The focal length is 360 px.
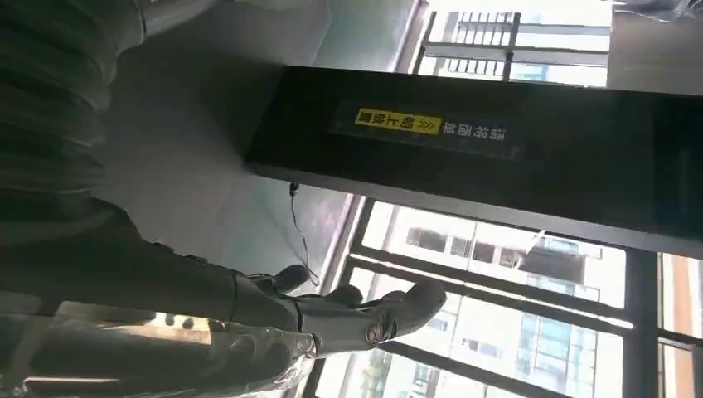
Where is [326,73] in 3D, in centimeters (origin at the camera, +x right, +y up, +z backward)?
(-3.1, 15.2, -42.5)

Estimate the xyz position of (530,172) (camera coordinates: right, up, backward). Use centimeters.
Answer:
(16.0, 2.6, -31.9)

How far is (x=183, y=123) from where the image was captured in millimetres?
310

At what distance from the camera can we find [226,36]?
33.7 cm

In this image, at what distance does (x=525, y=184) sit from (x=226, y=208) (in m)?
0.304

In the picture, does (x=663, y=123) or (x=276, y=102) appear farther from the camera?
(x=276, y=102)

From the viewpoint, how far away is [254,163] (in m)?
0.400

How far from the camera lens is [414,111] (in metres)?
0.374

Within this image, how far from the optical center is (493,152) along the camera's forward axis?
334 mm

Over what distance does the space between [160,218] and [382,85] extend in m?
0.261

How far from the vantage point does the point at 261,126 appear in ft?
1.361

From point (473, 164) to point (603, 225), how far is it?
0.115 m

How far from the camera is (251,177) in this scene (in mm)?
427

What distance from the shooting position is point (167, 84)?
11.21 inches

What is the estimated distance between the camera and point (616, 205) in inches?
11.46

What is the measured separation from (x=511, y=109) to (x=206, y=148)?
0.974 ft

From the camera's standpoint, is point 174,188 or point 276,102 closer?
point 174,188

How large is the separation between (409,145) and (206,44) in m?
0.209

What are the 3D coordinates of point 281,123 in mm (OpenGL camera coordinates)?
(-81, 90, -410)

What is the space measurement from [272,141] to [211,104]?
81 mm
